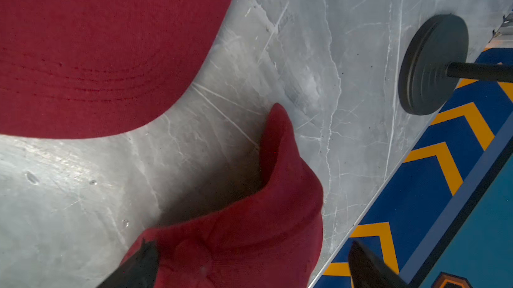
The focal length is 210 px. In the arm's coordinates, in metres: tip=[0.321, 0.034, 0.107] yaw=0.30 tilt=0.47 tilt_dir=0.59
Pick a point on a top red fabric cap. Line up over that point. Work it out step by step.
Top red fabric cap: at (88, 33)
Going straight down, the gripper lands at: (204, 162)
Offset right in the picture ≈ -0.054 m
Offset up in the picture ≈ 0.087 m
Picture right, in the arm's axes = (cos(yaw), sin(yaw)) = (cos(0.30), sin(0.30)) = (0.955, 0.296)
Picture up, in the arm's axes = (-sin(yaw), cos(yaw)) = (-0.296, 0.955)
Move = offset right · picture right + offset up · picture up = -0.054 · (0.955, 0.296) + 0.087 · (-0.296, 0.955) = (-0.077, 0.067) m
New position = tip + move = (0.321, 0.034) + (-0.077, 0.067) = (0.244, 0.101) m
Distance to move = √((-0.077)² + 0.067²) = 0.102 m
Already lined up (within 0.02 m)? 0.102 ≥ 0.02, so no
